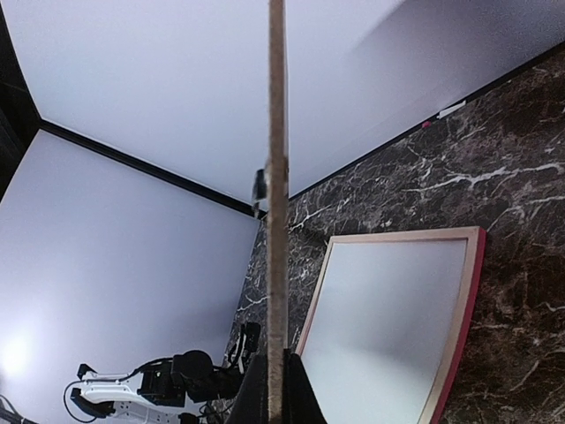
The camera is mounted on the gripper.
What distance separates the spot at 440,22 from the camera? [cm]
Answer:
32.4 centimeters
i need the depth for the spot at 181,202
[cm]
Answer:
106.0 centimeters
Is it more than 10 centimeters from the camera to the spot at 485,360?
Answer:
Yes
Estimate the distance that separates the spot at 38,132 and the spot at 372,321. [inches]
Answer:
48.0 inches
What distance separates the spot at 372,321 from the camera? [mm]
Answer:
432 millimeters
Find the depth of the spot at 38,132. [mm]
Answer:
867 millimeters
